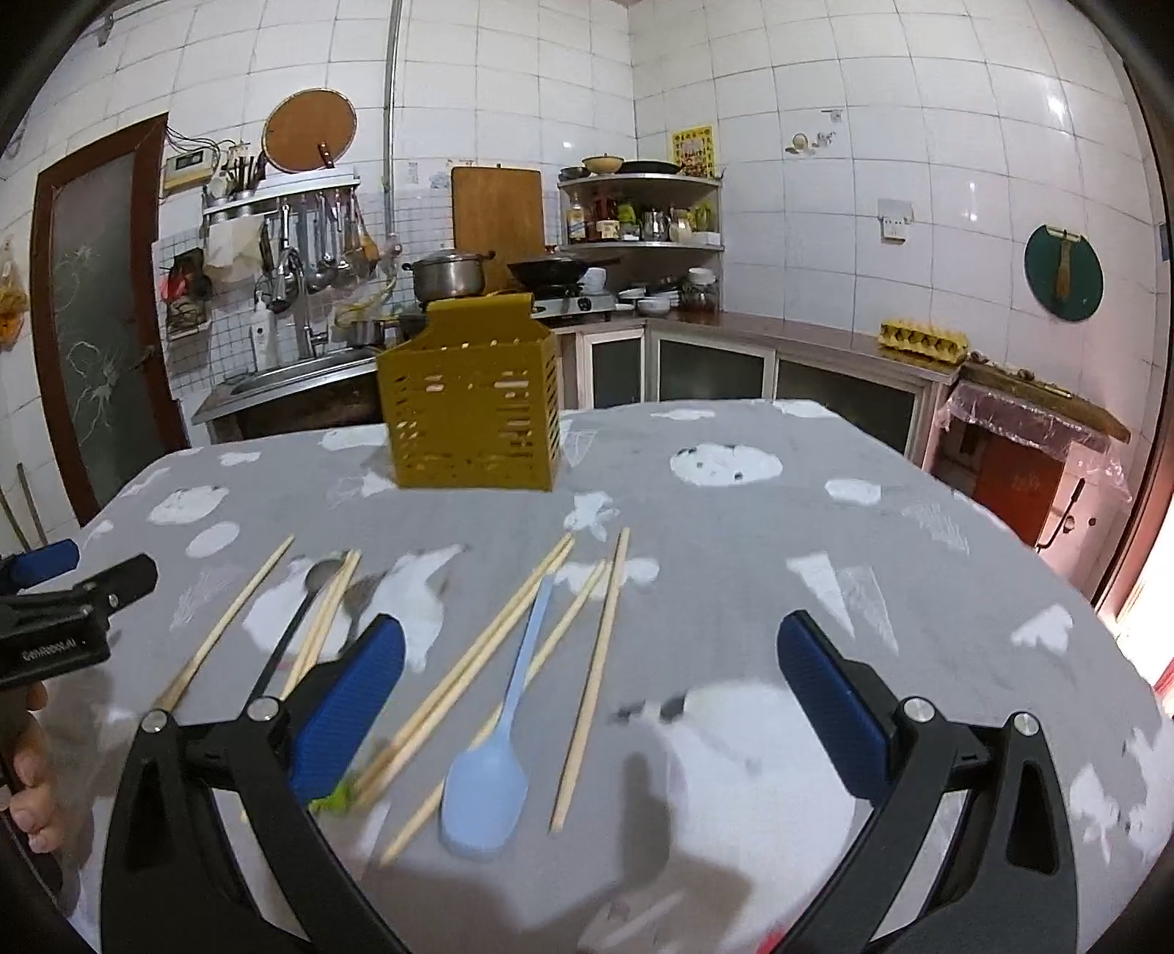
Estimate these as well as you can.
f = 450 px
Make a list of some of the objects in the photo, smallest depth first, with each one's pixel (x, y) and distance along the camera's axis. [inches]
- wooden chopstick: [365, 797]; 5.5 in
- wooden chopstick: [431, 805]; 5.6 in
- blue spatula: [485, 791]; 5.8 in
- wooden chopstick: [370, 773]; 5.9 in
- wooden chopstick: [576, 752]; 6.7 in
- wooden chopstick: [310, 652]; 8.4 in
- yellow plastic basket: [471, 401]; 14.4 in
- metal ladle: [286, 253]; 40.1 in
- yellow egg tray: [948, 346]; 40.3 in
- metal ladle: [321, 275]; 48.7 in
- stainless steel pot: [445, 274]; 50.5 in
- metal ladle: [346, 278]; 52.4 in
- gas stove: [556, 308]; 57.2 in
- black wok: [547, 271]; 59.1 in
- wooden cutting board: [499, 210]; 64.7 in

